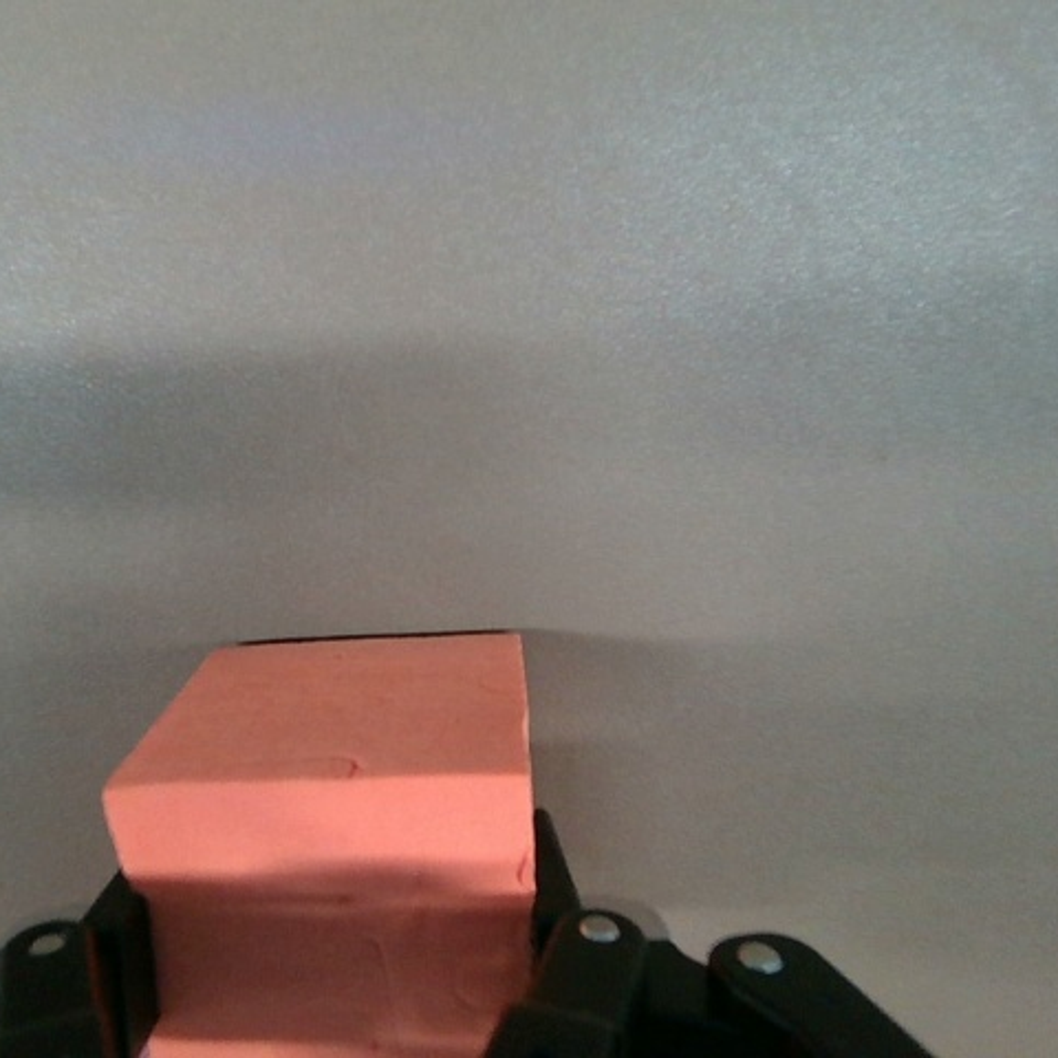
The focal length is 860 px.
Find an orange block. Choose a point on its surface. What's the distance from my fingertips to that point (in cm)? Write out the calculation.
Where the fingertips would meet: at (352, 843), depth ≈ 16.4 cm
Orange block: at (318, 814), depth ≈ 12.0 cm
Forward = object depth − fingertip depth = 12.0 − 16.4 = -4.4 cm
Right of the fingertips ≈ -0.2 cm
Down from the fingertips ≈ -2.0 cm
Distance = √(forward² + right² + down²) = √((-4.4)² + (-0.2)² + (-2.0)²) = 4.8 cm
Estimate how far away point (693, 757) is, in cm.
17.6
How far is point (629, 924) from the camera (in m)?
0.114
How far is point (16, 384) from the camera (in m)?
0.169
